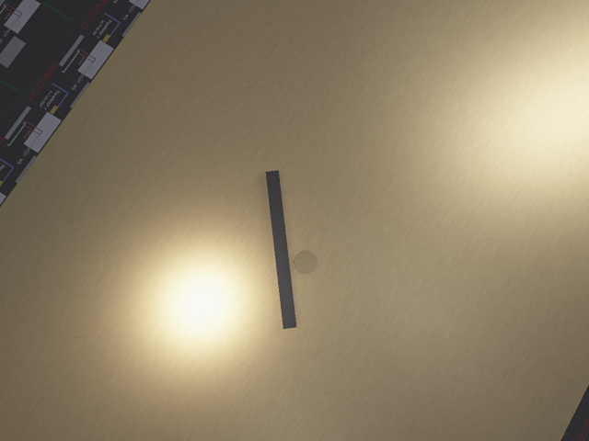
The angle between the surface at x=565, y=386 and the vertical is 90°.
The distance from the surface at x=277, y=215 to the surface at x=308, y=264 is 6.1 cm.
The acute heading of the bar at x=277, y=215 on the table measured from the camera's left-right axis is 83°.
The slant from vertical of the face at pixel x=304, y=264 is 90°.
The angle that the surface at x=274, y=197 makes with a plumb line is 90°.
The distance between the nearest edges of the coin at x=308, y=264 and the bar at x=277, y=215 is 0.5 cm.
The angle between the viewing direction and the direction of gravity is 6°.
